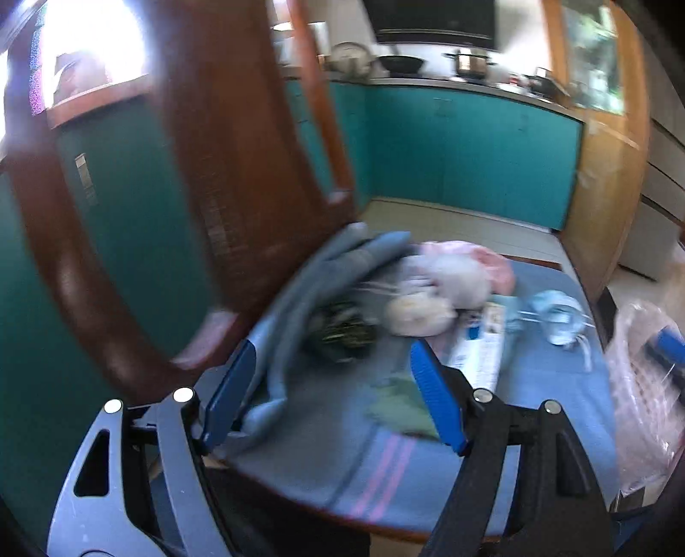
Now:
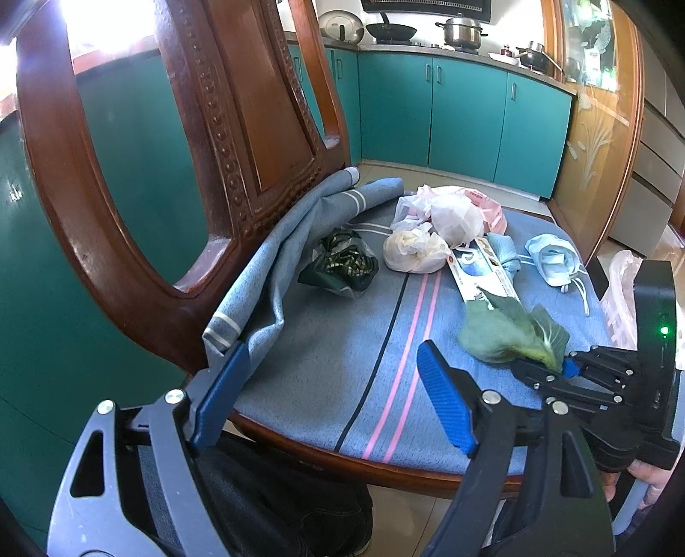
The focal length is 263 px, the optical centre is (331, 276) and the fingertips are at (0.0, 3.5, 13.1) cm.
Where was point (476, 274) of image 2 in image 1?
[478, 338]
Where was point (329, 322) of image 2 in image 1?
[330, 390]
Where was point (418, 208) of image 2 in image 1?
[422, 268]
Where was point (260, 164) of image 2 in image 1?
[260, 232]
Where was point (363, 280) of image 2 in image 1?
[364, 349]
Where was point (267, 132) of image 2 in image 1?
[267, 196]
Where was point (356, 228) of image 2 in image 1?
[360, 288]
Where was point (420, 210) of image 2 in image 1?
[425, 271]
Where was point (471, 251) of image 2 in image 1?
[474, 314]
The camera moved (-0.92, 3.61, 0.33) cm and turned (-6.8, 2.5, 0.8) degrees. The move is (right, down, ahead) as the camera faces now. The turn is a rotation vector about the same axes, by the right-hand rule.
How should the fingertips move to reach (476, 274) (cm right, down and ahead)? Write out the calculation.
Same point in image 1: (478, 338)
Lens distortion: too large to triangulate
Depth by eye ≈ 23.6 cm
Right of the camera ≈ 14.6 cm
Down from the camera ≈ -0.2 cm
From the fingertips = (right, down, depth) − fingertips = (14.6, -0.2, 23.6) − (0.0, 3.5, 13.1) = (14.6, -3.7, 10.5) cm
Between the fingers? no
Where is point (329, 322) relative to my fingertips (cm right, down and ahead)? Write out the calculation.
Same point in image 1: (330, 390)
Lens distortion: too large to triangulate
Depth by eye ≈ 24.6 cm
Right of the camera = (x − centre x) × depth ÷ focal length = (329 − 331) × 24.6 ÷ 263 = -0.2 cm
Down from the camera = (y − centre y) × depth ÷ focal length = (322 − 276) × 24.6 ÷ 263 = 4.3 cm
From the fingertips = (right, down, depth) − fingertips = (-0.2, 4.3, 24.6) − (0.0, 3.5, 13.1) = (-0.2, 0.8, 11.5) cm
Between the fingers? no
